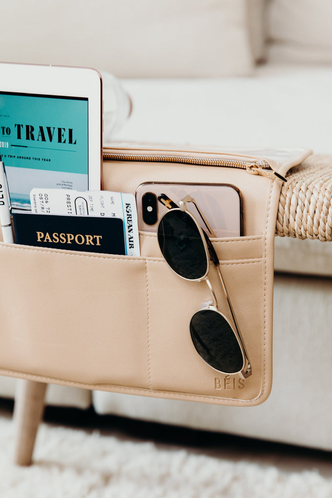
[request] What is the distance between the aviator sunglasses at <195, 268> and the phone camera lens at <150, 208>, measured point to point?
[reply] around 5.7 cm
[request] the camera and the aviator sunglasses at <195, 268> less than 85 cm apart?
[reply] yes
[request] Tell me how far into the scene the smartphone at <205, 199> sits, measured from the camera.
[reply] around 49.0 cm
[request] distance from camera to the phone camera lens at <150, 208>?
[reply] around 50.1 cm
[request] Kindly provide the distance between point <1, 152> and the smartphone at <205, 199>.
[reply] around 15.7 cm
